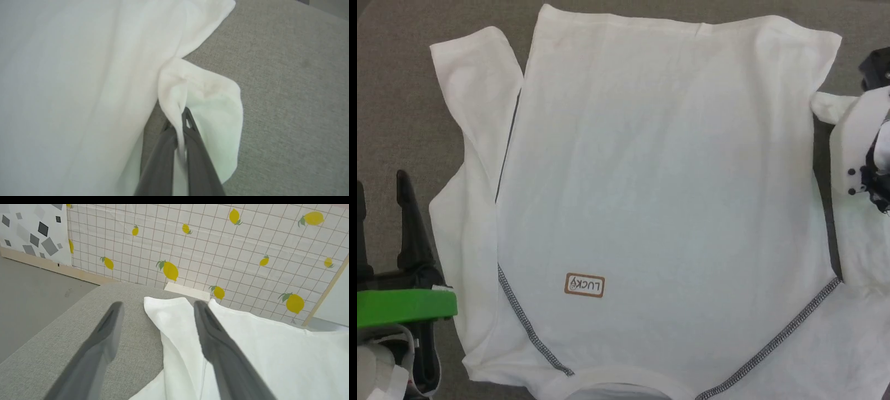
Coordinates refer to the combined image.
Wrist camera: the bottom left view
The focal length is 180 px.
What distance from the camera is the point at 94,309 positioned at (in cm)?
32.1

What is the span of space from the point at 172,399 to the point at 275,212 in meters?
0.787

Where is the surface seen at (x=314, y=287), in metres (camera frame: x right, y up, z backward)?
(0.591, 0.065, -0.837)

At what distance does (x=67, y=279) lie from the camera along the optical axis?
3.374 ft

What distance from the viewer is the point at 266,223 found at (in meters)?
0.748

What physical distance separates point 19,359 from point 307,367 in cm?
39.4

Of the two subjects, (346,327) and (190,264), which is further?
(346,327)

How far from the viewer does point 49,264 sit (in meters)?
1.021

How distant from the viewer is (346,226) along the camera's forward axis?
70.9cm

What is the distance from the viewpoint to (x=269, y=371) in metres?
0.268

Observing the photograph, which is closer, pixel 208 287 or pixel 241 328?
pixel 241 328

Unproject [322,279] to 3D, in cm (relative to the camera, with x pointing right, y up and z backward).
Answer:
(60.6, 9.3, -81.8)

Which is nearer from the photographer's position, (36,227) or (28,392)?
(28,392)

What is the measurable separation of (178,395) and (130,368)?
0.065m

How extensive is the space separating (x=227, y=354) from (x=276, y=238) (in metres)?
0.830

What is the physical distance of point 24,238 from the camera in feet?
3.115

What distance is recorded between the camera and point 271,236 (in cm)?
76.7
